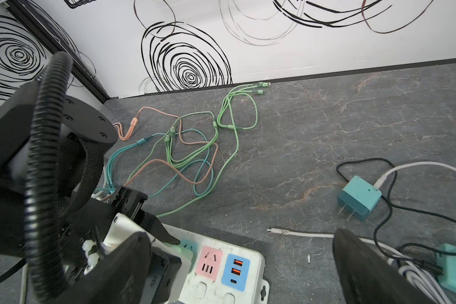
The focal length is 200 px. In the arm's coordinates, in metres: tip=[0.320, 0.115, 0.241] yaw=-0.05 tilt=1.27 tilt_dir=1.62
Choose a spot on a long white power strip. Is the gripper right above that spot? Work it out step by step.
Long white power strip: pixel (224, 277)
Spot straight below the gripper: (294, 298)
Gap right in the image ≈ -0.084 m
Gap up in the image ≈ 0.021 m
Image right, in the arm's axes = (cos(yaw), sin(yaw)) = (cos(-0.05), sin(-0.05)) = (0.999, -0.050)
Image up, in the arm's axes = (-sin(yaw), cos(yaw)) = (0.050, 0.999)
Move = gap right × image right + gap up × image up = -0.084 × (0.999, -0.050) + 0.021 × (0.050, 0.999) = (-0.083, 0.025) m
New position = tip + move = (0.320, 0.115) + (-0.083, 0.025) = (0.237, 0.140) m
Distance to move = √((-0.083)² + 0.025²) = 0.087 m
Lined up (within 0.02 m)? 0.087 ≥ 0.02, so no
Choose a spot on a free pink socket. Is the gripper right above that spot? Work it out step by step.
Free pink socket: pixel (211, 255)
Spot straight below the gripper: (294, 298)
Gap right in the image ≈ -0.106 m
Gap up in the image ≈ 0.047 m
Image right, in the arm's axes = (cos(yaw), sin(yaw)) = (cos(-0.05), sin(-0.05)) = (0.999, -0.050)
Image up, in the arm's axes = (-sin(yaw), cos(yaw)) = (0.050, 0.999)
Move = gap right × image right + gap up × image up = -0.106 × (0.999, -0.050) + 0.047 × (0.050, 0.999) = (-0.104, 0.052) m
New position = tip + move = (0.320, 0.115) + (-0.104, 0.052) = (0.216, 0.167) m
Distance to move = √((-0.104)² + 0.052²) = 0.116 m
Lined up (within 0.02 m)? 0.116 ≥ 0.02, so no
